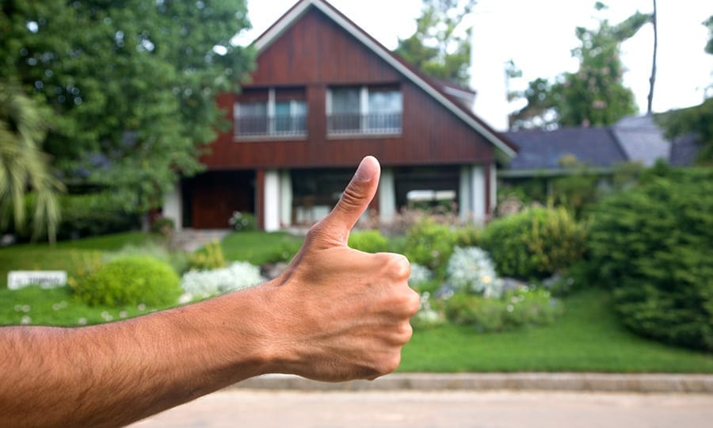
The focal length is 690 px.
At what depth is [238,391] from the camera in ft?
25.7

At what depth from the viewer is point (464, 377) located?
7.66m

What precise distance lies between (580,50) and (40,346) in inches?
1556

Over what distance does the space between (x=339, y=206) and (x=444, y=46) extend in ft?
104

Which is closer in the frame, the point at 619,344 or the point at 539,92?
the point at 619,344

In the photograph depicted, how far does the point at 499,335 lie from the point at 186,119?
11740mm

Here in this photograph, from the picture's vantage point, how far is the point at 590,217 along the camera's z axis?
12.3m

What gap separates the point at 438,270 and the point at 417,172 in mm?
11338

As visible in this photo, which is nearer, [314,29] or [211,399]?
[211,399]

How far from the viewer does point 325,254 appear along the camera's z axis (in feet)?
5.48

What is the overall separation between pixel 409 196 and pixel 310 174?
11.8ft

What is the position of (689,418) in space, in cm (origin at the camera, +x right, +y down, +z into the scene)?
(313, 193, 653)

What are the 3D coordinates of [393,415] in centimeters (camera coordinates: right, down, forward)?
(36, 195, 670)

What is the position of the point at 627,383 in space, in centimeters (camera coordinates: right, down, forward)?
(294, 184, 753)

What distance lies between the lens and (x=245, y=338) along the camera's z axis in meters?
1.63

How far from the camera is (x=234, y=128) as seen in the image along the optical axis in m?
23.0

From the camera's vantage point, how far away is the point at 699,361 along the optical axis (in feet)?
26.1

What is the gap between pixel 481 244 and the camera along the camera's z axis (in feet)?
42.3

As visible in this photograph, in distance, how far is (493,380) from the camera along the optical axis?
25.1 feet

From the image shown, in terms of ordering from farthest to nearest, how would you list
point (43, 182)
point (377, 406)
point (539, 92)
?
1. point (539, 92)
2. point (43, 182)
3. point (377, 406)

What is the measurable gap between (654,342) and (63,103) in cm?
1218

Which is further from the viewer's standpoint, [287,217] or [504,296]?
[287,217]

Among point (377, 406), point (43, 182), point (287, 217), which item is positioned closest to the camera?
point (377, 406)
